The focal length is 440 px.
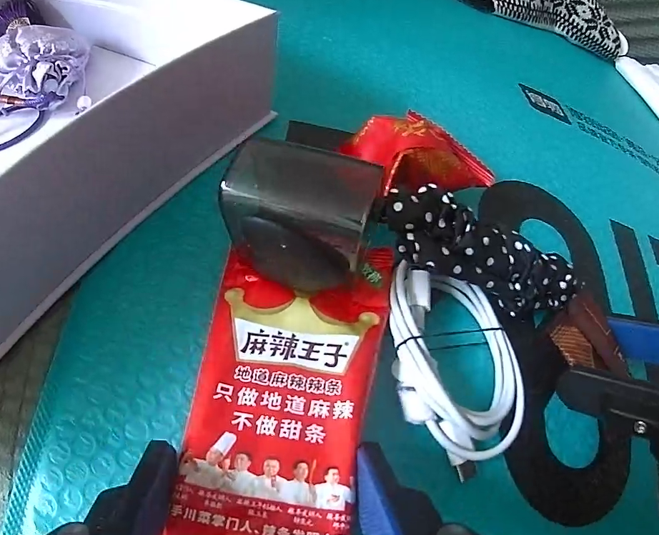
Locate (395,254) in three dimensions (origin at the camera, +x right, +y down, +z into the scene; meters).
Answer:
(0.024, -0.005, 0.160)

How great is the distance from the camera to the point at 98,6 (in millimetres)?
206

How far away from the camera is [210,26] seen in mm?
185

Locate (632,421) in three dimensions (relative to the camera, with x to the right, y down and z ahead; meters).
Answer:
(0.109, 0.048, 0.121)

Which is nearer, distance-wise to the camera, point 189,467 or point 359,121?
point 189,467

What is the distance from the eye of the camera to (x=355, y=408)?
128 mm

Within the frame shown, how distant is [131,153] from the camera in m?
0.138

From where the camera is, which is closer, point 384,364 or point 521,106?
point 384,364

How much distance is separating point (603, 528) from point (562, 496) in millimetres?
31

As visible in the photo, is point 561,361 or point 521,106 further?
point 521,106

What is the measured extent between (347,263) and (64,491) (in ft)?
0.369

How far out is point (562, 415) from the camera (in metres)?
0.158

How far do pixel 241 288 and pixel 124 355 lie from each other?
0.046 m

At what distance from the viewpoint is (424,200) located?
149 millimetres

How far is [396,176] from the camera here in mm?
171

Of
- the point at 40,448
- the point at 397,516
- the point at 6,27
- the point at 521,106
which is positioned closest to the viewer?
the point at 397,516

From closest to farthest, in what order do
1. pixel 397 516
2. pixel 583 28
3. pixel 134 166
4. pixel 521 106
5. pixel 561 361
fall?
pixel 397 516, pixel 134 166, pixel 561 361, pixel 521 106, pixel 583 28

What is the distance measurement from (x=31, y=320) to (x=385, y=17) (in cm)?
33.7

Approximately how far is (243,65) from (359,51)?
0.137m

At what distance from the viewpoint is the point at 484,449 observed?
0.139 meters

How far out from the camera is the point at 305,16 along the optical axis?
0.296m

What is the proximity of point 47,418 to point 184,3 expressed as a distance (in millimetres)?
195

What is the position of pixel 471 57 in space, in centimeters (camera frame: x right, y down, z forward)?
(11.8, -17.0, 31.4)
